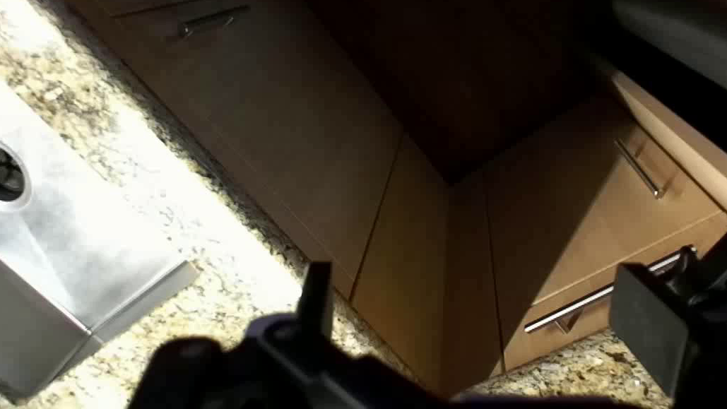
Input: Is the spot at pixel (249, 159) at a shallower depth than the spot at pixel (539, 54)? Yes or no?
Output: yes
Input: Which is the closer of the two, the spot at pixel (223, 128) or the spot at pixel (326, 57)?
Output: the spot at pixel (223, 128)
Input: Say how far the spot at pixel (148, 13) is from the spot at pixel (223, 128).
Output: 14.9 cm
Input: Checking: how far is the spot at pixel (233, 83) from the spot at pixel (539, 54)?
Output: 73.9 cm
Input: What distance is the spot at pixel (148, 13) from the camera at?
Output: 57.2 cm
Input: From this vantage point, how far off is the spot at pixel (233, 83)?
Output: 64.6 cm
